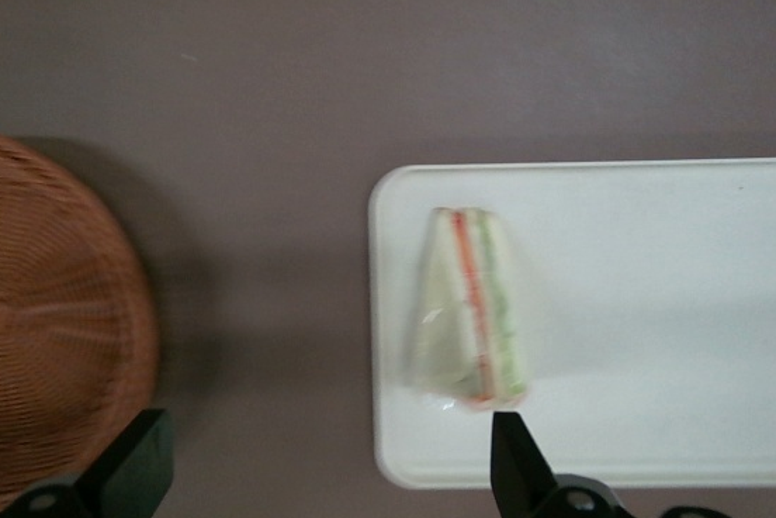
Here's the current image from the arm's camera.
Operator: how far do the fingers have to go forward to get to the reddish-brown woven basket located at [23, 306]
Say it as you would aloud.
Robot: two hundred sixty-eight millimetres
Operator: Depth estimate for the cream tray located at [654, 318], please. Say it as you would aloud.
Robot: four hundred twenty-nine millimetres
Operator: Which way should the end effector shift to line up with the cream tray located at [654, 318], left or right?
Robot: right
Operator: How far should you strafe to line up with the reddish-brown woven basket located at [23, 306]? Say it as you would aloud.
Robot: left two hundred sixty-nine millimetres
